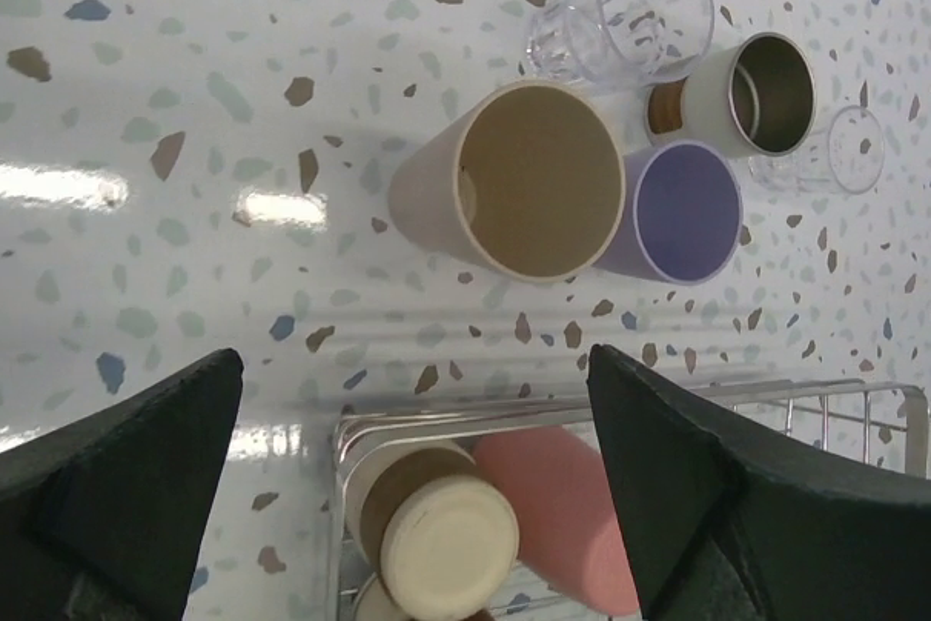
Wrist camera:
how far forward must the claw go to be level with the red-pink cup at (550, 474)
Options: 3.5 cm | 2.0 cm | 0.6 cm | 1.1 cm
3.5 cm
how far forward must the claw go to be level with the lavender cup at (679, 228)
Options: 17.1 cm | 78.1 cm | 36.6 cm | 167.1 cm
17.1 cm
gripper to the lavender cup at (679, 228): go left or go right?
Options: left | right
right
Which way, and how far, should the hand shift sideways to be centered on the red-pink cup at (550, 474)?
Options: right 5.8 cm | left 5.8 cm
right 5.8 cm
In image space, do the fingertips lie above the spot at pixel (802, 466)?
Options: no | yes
yes
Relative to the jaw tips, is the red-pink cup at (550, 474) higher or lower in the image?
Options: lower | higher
lower
